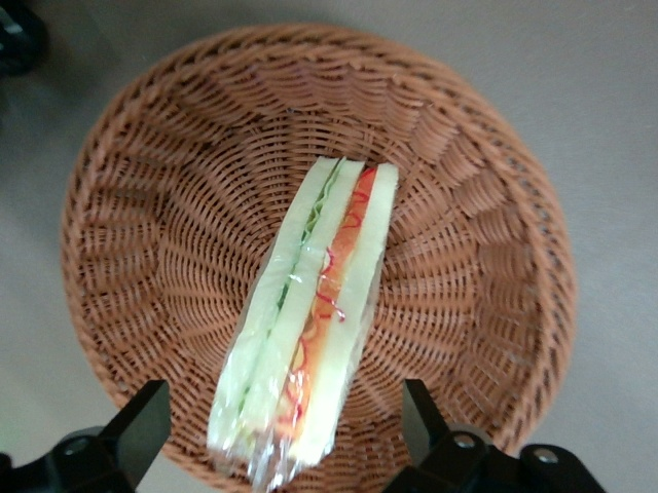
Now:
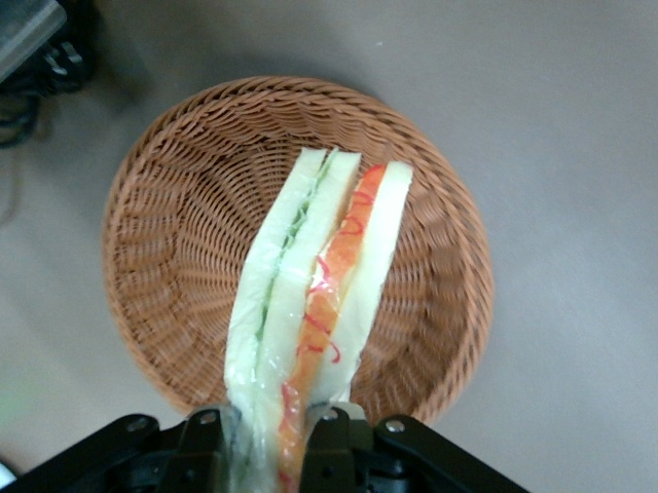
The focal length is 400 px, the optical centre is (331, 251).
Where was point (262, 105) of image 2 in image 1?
[252, 68]
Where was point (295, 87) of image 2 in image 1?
[294, 38]
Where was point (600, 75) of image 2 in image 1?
out of view
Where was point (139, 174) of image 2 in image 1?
[100, 170]
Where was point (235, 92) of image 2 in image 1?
[215, 52]
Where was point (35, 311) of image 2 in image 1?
[1, 344]
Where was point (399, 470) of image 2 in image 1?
on the gripper
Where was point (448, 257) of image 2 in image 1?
[507, 255]
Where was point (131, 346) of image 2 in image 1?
[106, 387]
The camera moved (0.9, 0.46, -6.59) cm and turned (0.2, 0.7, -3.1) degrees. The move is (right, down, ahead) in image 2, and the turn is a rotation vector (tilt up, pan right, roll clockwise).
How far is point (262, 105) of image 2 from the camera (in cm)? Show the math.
Same point in image 1: (252, 68)
Lens distortion: small
With the camera's turn undone = (252, 68) rotated by (-0.2, -0.7, 3.1) degrees = (257, 65)
Shift in y = 65 - 105 = -40 px
Pixels from centre = 65 - 251 = -186 px
Depth = (focal length × move down - pixels from centre × move ahead) / shift = (400 × 0.46 - (-186) × (-6.59)) / (-40) = (184 - 1225.74) / (-40) = -1041.74 / (-40) = 26.0 cm
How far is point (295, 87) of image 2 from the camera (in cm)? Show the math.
Same point in image 1: (294, 38)
Lens distortion: small
With the camera's turn undone = (294, 38) rotated by (-0.2, -0.7, 3.1) degrees = (301, 38)
Shift in y = 38 - 87 = -49 px
Pixels from centre = 38 - 251 = -213 px
Depth = (focal length × move down - pixels from centre × move ahead) / shift = (400 × 0.46 - (-213) × (-6.59)) / (-49) = (184 - 1403.67) / (-49) = -1219.67 / (-49) = 24.9 cm
